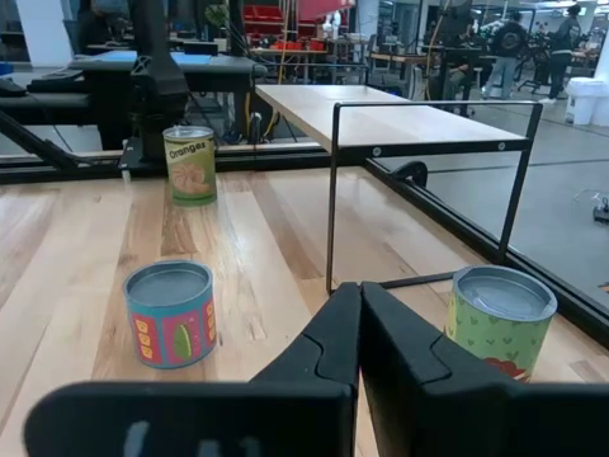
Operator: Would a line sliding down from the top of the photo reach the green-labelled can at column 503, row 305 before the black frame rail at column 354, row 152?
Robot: no
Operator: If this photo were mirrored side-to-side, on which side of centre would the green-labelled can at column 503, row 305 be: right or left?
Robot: left
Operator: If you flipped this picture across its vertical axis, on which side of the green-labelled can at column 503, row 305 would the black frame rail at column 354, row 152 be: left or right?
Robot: right
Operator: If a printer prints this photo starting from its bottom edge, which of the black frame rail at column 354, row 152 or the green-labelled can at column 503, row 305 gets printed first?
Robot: the green-labelled can
